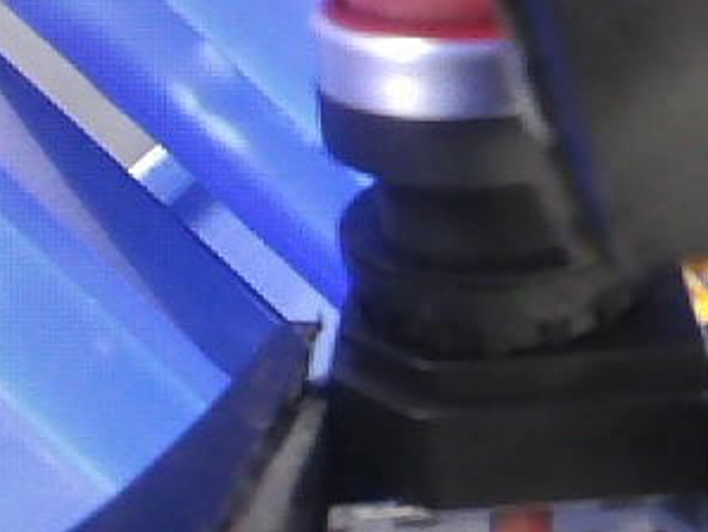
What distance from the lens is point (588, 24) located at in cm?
6.8

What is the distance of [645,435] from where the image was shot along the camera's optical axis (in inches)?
4.02

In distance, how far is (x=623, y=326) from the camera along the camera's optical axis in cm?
10.4

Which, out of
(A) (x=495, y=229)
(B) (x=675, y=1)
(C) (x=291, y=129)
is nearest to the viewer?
(B) (x=675, y=1)

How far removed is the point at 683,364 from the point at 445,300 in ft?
0.071

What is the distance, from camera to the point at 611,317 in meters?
0.104

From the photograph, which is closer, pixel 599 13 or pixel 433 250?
pixel 599 13

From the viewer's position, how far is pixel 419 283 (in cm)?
10.2

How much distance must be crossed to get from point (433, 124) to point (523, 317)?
20 millimetres

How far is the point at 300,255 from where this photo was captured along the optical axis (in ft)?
0.594

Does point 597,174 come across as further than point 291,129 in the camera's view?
No

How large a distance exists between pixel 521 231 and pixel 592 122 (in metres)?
0.027

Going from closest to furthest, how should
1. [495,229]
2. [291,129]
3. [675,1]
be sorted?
[675,1] → [495,229] → [291,129]

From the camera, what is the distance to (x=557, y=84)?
71 millimetres

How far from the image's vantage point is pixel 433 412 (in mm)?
101

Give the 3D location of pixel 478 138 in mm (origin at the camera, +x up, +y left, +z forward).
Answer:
(10, -10, 92)

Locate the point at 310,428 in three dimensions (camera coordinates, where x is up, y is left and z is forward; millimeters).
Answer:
(-14, 4, 107)

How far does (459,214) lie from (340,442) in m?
0.026

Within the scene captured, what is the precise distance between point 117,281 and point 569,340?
7.1cm

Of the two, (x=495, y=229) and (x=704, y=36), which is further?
(x=495, y=229)

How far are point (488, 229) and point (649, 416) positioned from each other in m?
0.022

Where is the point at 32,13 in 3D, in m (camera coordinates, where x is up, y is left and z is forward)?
(0.038, 0.048, 0.181)

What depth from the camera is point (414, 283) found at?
0.102m
